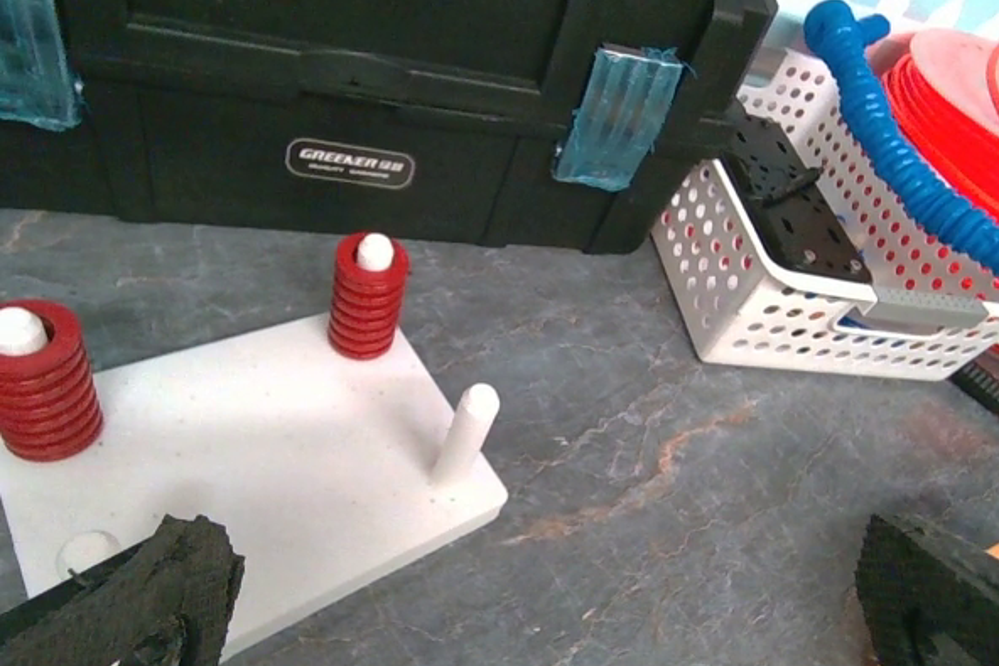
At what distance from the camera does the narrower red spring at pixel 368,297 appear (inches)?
10.5
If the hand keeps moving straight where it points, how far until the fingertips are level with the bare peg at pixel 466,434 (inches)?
5.3
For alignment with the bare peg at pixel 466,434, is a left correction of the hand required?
Yep
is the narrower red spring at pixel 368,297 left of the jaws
Yep
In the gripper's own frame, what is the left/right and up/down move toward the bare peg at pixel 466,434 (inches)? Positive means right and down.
[-1.3, 2.4]
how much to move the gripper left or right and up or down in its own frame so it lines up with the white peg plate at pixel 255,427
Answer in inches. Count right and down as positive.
[-4.7, 2.7]
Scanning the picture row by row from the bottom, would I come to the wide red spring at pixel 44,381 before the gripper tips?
Nope
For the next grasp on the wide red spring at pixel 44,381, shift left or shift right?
left
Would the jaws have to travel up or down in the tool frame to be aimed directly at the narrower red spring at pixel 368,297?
down
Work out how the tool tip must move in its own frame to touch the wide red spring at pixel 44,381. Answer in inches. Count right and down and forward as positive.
[-6.2, 0.9, 4.1]
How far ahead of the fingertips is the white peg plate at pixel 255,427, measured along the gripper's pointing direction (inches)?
5.9
